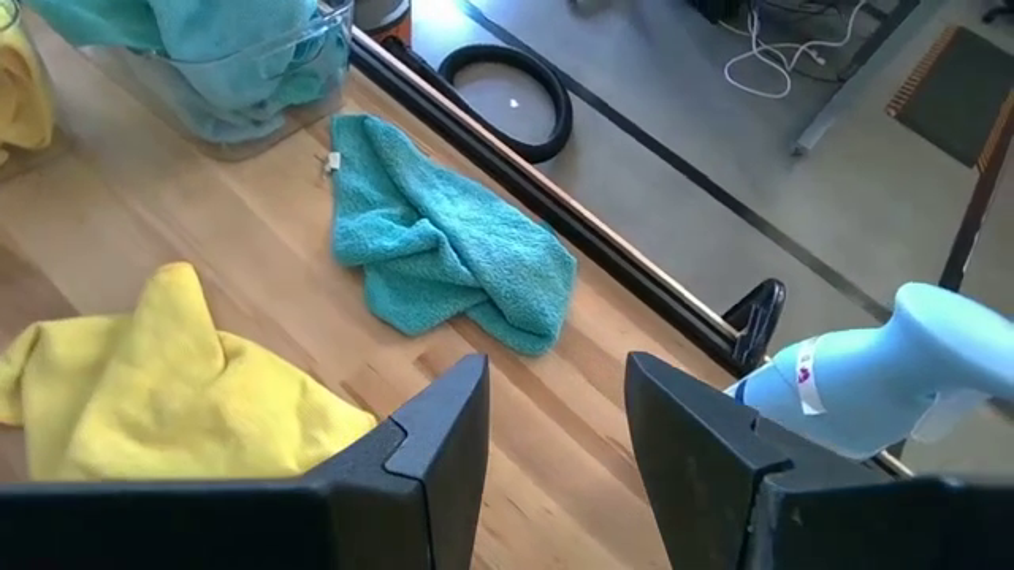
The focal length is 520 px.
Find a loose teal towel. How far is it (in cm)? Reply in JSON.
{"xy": [452, 252], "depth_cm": 39.4}
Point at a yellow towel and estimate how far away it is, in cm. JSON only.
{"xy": [175, 388], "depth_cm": 30.8}
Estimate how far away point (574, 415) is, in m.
0.39
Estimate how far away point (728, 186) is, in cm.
191.7
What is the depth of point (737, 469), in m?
0.06
